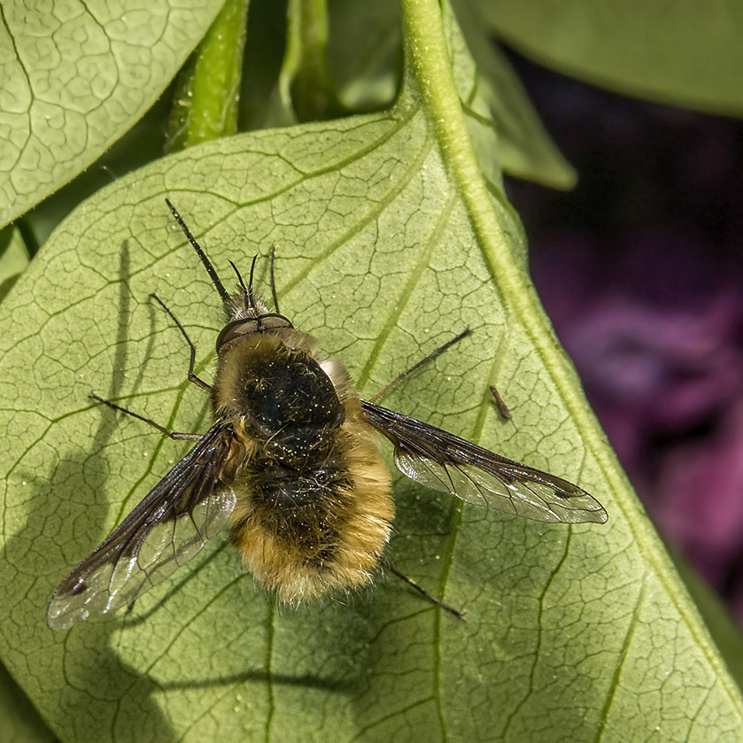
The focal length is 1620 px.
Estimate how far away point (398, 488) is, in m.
0.062
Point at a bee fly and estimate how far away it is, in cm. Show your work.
Pixel: (292, 473)
Edges: (54, 592), (594, 499)
Apparent span = √((594 - 54)² + (592 - 499)²) = 548 px
True span ≈ 2.0 cm
Depth = focal length · true span / apparent span = 1620 · 2.0 / 548 = 5.9 cm
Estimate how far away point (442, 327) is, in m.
0.060
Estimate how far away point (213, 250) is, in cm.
6.0
